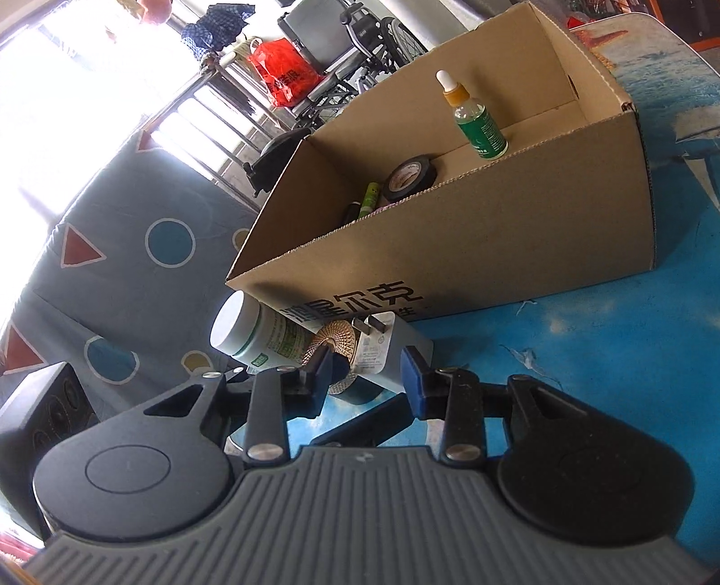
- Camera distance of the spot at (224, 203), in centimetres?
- Approximately 151 centimetres.
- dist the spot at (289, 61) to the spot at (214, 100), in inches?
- The distance is about 25 inches.
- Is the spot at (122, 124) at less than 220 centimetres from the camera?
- Yes
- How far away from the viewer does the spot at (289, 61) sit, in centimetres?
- I'd say 127 centimetres.
